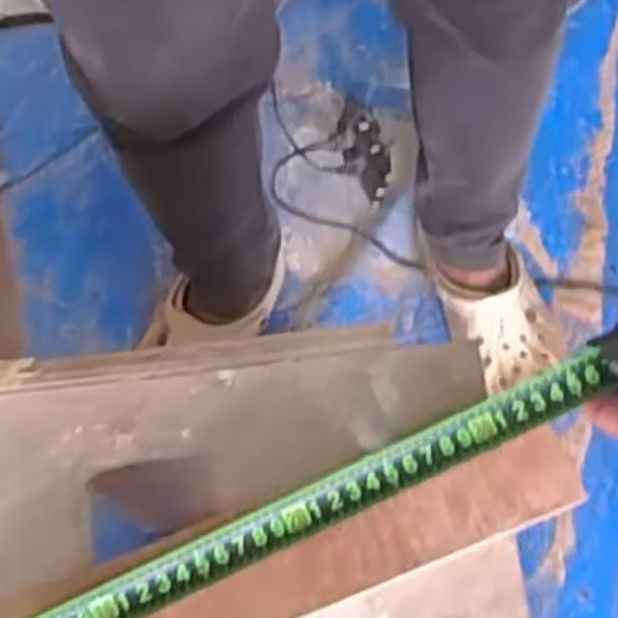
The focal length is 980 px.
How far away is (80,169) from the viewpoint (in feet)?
4.003

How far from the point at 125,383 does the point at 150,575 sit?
0.110 meters

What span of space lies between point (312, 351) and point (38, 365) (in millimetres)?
147

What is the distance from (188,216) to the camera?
92.9cm

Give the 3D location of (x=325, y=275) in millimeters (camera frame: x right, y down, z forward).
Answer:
(19, -40, 1171)

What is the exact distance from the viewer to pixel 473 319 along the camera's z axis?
3.511 ft

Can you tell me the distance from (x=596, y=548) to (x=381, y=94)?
614 millimetres

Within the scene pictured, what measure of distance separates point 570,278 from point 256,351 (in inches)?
28.28

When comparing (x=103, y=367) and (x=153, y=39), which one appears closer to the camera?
(x=103, y=367)

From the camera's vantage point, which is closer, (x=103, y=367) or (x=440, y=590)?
(x=440, y=590)

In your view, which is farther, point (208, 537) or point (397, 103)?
point (397, 103)

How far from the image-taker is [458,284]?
1.080m

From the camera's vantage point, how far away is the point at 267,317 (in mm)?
1146

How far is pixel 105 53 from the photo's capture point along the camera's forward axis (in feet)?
2.033

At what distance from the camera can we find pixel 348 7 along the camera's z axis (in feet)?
4.399

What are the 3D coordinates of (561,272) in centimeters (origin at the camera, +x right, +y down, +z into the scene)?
(29.6, -4.3, 115.9)

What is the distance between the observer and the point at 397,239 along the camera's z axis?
116.7 cm

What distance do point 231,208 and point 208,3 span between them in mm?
321

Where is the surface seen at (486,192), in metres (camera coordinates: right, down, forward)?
(0.173, -0.114, 0.967)

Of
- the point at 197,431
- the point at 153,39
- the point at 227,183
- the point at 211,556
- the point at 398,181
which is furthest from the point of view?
the point at 398,181

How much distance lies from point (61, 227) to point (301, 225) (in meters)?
0.295

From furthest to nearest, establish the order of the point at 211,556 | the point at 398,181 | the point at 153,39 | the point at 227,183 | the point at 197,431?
the point at 398,181 > the point at 227,183 > the point at 153,39 > the point at 197,431 > the point at 211,556

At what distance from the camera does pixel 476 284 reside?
3.538 ft
